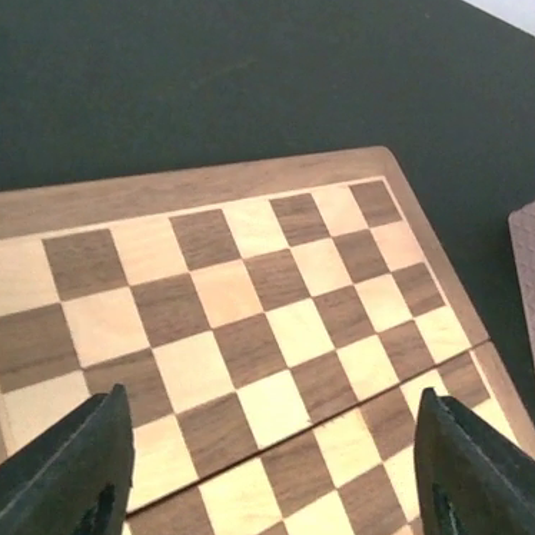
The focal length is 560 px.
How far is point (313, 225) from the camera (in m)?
0.321
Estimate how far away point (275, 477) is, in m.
0.245
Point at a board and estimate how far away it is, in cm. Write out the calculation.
Pixel: (265, 298)
Opposite edges: (177, 171), (216, 491)
Apparent span = √((216 - 177)² + (491 - 171)²) = 322 px
Real span ≈ 15.3 cm
Depth = focal length × real span / apparent span = 560 × 15.3 / 322 = 26.6 cm
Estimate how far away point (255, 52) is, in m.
0.399
